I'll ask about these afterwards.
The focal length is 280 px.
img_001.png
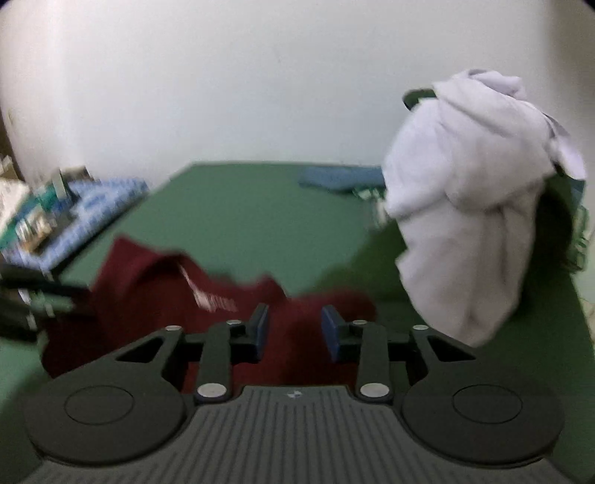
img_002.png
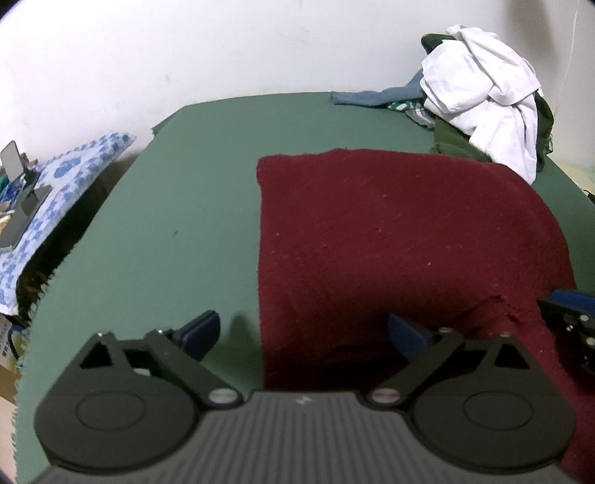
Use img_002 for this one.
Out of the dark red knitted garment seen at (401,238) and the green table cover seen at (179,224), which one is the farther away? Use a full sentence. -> Between the dark red knitted garment seen at (401,238) and the green table cover seen at (179,224), the object deeper in the scene is the green table cover.
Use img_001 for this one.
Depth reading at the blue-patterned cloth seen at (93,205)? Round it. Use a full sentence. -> The blue-patterned cloth seen at (93,205) has a depth from the camera of 61 cm.
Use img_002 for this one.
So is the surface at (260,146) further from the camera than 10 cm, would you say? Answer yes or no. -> yes
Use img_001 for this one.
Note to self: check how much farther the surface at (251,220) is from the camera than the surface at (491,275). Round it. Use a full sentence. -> From the camera, the surface at (251,220) is more distant than the surface at (491,275) by 20 cm.
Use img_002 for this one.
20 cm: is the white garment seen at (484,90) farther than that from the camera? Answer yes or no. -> yes
